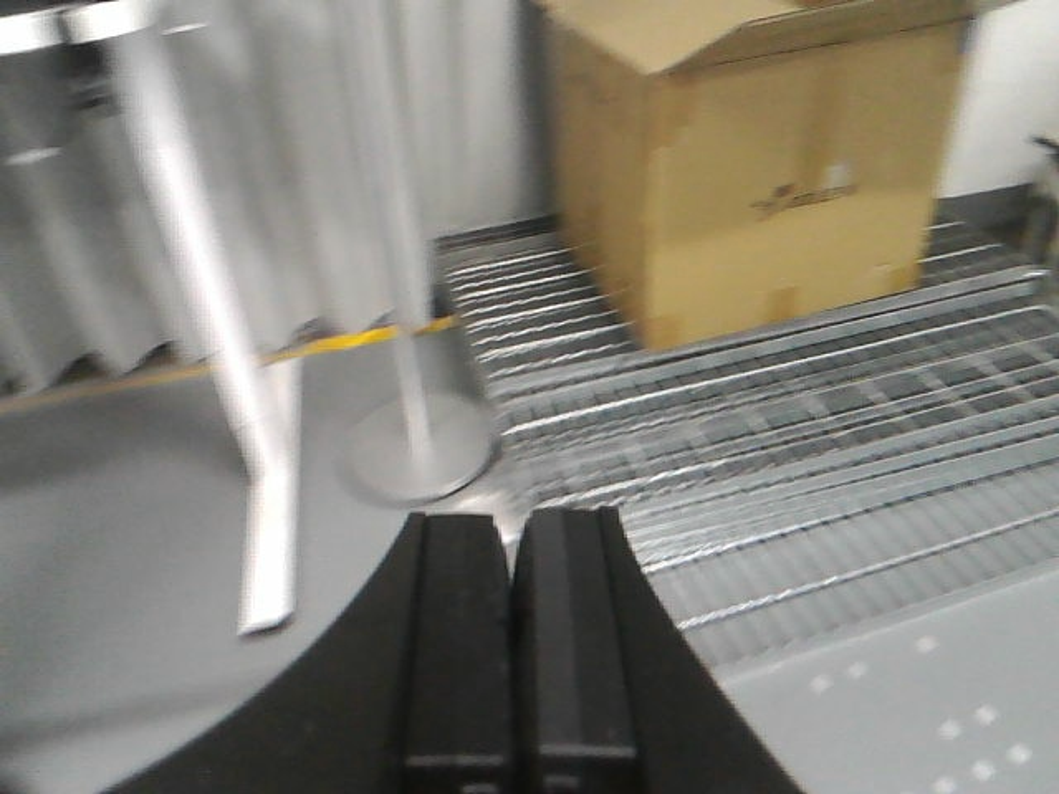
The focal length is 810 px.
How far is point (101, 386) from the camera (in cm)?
169.6
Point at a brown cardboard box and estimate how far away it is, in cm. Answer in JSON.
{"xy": [752, 144], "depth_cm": 111.3}
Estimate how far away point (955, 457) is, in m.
1.235
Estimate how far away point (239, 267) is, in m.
1.598
